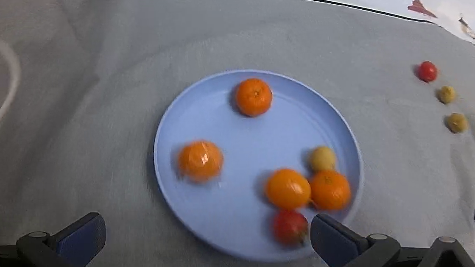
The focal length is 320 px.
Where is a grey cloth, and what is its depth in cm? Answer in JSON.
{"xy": [84, 34], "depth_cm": 29.3}
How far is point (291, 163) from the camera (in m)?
0.299
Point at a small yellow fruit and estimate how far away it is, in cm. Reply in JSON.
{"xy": [322, 157], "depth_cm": 28.8}
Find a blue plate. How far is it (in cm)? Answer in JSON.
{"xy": [220, 118], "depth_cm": 32.0}
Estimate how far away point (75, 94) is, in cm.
29.1
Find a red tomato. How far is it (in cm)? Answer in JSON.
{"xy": [289, 226], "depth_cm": 24.5}
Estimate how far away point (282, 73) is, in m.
0.371
